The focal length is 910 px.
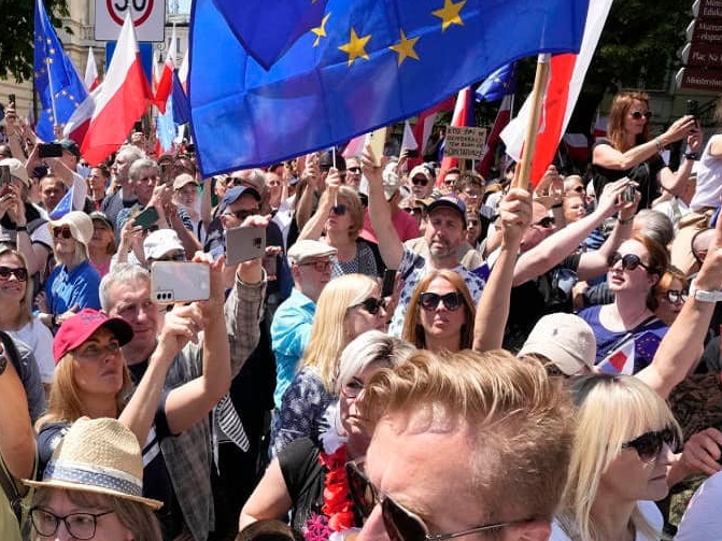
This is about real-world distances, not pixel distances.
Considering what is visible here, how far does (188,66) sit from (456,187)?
172 inches

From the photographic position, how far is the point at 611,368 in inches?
152

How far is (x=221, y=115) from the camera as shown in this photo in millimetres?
4082

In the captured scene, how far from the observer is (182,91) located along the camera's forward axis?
10864 millimetres

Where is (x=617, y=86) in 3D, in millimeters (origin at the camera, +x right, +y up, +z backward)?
(5423, 3908, -20027)

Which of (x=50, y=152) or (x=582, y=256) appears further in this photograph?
(x=50, y=152)

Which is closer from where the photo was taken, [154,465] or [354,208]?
[154,465]

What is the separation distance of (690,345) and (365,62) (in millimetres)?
1770

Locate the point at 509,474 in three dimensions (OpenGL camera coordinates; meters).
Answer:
(0.23, -0.31, -1.41)

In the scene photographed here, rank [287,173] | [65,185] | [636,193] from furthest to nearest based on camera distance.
[287,173], [65,185], [636,193]

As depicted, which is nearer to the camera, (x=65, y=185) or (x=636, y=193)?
(x=636, y=193)

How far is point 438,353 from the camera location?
1555 mm

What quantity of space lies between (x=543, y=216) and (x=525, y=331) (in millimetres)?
1393

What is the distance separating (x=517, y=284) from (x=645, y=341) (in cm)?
108

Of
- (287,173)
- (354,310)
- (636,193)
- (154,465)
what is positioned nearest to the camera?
(154,465)

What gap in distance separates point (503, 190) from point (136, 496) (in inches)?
265

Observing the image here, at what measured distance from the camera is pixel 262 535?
8.75ft

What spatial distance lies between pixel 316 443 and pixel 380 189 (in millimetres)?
1846

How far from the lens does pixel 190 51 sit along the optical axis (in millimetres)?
4135

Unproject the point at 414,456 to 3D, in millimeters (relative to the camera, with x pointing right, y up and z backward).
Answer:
(83, -290, -1423)

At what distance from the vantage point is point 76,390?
3135 mm

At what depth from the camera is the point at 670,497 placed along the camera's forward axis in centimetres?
278

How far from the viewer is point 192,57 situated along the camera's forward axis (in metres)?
4.08
